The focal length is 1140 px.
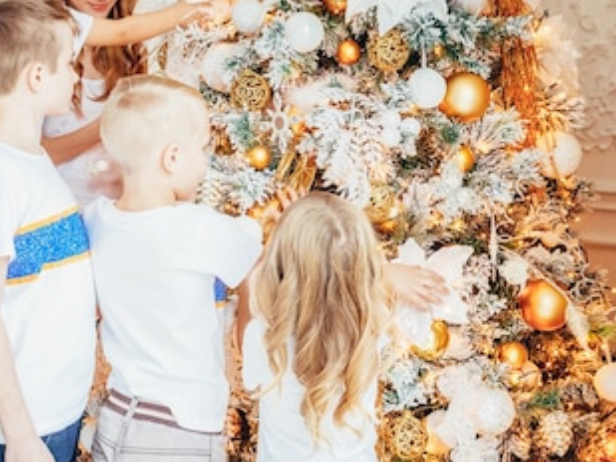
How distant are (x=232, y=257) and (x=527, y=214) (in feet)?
2.24

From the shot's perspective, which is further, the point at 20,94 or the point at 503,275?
the point at 503,275

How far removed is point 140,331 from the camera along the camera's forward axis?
1.85 m

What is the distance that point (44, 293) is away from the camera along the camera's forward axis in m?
1.83

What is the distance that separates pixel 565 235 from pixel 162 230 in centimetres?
92

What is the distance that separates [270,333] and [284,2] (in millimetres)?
682

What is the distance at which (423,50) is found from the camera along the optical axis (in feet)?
6.83

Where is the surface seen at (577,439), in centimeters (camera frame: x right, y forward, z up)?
(54, 239, -42)

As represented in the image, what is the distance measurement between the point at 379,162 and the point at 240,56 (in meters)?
0.35

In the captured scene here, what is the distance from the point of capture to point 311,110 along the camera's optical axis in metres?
2.10

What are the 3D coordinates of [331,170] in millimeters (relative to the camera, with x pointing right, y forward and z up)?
(42, 2069, 110)

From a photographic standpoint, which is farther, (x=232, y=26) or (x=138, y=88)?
(x=232, y=26)

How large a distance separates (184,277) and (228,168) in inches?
16.5

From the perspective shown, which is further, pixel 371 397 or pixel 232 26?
pixel 232 26

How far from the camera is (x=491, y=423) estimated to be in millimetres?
2134

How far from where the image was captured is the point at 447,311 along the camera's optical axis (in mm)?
2094

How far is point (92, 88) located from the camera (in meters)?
2.42

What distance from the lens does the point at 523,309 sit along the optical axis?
2.22 m

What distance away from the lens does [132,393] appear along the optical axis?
73.6 inches

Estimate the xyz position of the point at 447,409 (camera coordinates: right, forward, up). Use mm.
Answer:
(257, 2161, -331)

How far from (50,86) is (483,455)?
105 centimetres
